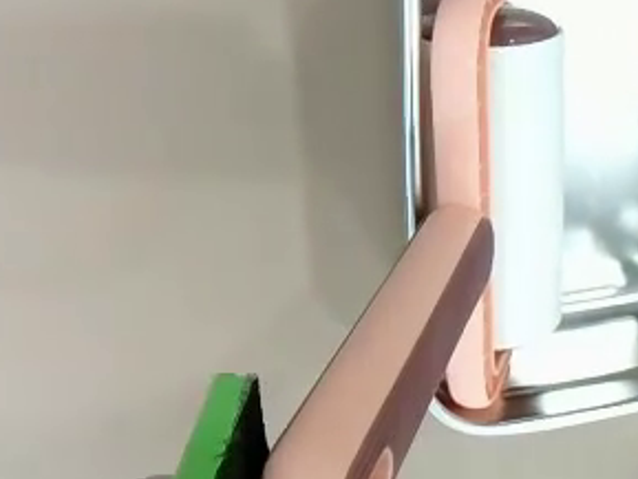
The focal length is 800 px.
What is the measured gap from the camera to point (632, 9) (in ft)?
0.816

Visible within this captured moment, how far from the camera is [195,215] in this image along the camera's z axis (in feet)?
0.889

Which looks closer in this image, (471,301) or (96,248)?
(471,301)

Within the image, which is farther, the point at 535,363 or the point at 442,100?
the point at 535,363

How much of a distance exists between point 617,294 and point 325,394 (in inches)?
7.21

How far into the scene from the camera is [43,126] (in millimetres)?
254

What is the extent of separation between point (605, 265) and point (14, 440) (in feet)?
0.806

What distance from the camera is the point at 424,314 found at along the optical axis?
17.1 centimetres

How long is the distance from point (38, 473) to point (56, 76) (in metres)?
0.167

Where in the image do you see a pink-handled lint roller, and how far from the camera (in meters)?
(497,186), 0.217 meters

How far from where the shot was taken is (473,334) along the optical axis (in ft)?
0.762

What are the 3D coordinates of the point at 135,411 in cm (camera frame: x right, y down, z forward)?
(-7.3, 6.7, 30.5)

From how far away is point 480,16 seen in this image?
7.60 inches

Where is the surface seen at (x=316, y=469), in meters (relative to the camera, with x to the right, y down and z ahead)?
(-0.001, 0.039, 0.135)

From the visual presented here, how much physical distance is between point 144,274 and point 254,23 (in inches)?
3.78

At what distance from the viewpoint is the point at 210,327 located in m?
0.291

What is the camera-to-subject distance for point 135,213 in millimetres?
269

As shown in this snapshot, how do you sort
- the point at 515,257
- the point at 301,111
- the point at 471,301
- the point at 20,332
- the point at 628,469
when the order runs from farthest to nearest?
1. the point at 628,469
2. the point at 20,332
3. the point at 301,111
4. the point at 515,257
5. the point at 471,301
